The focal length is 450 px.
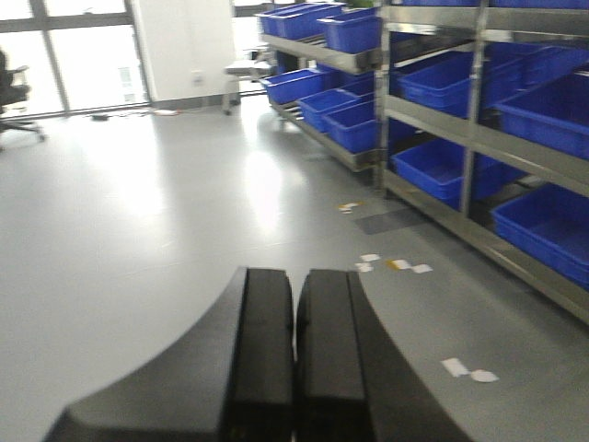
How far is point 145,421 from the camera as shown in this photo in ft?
0.199

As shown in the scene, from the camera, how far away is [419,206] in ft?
6.846

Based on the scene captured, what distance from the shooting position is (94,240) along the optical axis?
2219 mm

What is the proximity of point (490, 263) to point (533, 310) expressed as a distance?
283 millimetres

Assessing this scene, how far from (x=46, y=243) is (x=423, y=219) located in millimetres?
1810

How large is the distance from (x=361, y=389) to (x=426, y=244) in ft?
6.616

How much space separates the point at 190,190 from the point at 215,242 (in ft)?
2.191

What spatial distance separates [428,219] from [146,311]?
1.317 meters

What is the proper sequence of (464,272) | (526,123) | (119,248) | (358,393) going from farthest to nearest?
(119,248) → (464,272) → (526,123) → (358,393)

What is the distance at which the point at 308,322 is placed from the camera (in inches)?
3.59

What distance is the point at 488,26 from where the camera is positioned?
1453 mm

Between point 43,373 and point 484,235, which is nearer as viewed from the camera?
point 43,373

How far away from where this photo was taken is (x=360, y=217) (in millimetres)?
2254

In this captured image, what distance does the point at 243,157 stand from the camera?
316.8 cm

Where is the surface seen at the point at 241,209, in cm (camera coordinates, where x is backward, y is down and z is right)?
(-243.3, 4.5, -22.6)

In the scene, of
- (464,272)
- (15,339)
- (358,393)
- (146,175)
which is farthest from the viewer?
(146,175)

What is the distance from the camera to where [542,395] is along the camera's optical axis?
1.263 meters

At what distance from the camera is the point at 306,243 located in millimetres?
2069

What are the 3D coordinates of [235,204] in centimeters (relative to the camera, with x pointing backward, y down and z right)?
(-248.6, 2.1, -26.6)

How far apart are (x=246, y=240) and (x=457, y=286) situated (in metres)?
0.932

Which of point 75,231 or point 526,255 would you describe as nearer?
point 526,255

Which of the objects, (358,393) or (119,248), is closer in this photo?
(358,393)

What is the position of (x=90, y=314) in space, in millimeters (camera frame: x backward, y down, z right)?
(-1714, 422, -718)
